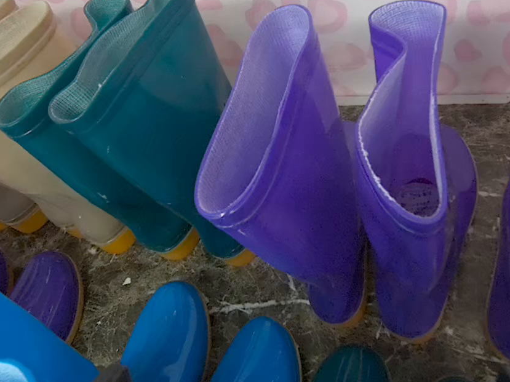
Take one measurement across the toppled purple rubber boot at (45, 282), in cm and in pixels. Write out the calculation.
True size: about 9.1 cm
Edges: (25, 267), (81, 311)
Size in pixels = sqrt((81 - 25)^2 + (311 - 267)^2) = 71 px
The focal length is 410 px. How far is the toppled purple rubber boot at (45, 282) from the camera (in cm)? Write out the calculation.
Depth = focal length * true size / size in pixels = 410 * 9.1 / 71 = 52.5 cm
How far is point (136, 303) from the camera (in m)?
0.501
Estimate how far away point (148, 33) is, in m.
0.328
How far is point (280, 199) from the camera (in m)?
0.237
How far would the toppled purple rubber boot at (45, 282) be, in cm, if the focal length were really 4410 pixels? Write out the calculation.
Depth = focal length * true size / size in pixels = 4410 * 9.1 / 71 = 565.2 cm
